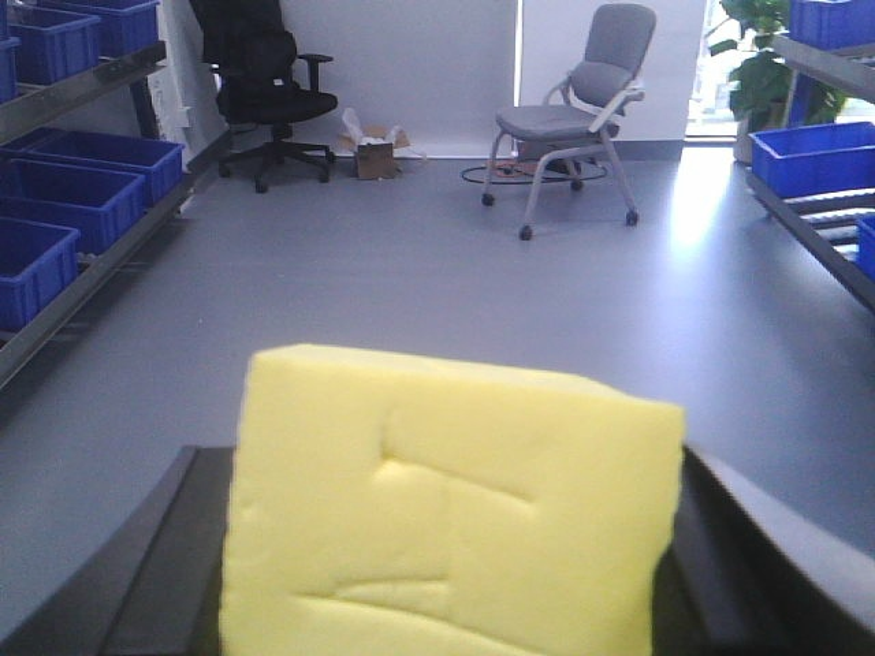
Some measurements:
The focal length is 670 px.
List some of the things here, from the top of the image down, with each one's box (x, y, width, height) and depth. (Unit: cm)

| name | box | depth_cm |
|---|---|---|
| blue plastic bin | [40, 0, 119, 57] | 248.2 |
| green potted plant | [705, 0, 141, 161] | 329.4 |
| gray office chair | [481, 4, 175, 237] | 284.1 |
| blue plastic bin | [8, 5, 92, 80] | 201.0 |
| black office chair | [216, 30, 122, 163] | 331.9 |
| metal shelf rack | [746, 36, 129, 276] | 231.6 |
| metal shelf rack | [0, 42, 191, 346] | 193.1 |
| blue plastic bin | [751, 122, 124, 76] | 244.3 |
| cardboard box | [340, 126, 70, 54] | 351.8 |
| blue plastic bin | [4, 128, 179, 78] | 277.9 |
| blue plastic bin | [0, 159, 144, 95] | 248.8 |
| blue plastic bin | [0, 217, 79, 114] | 186.5 |

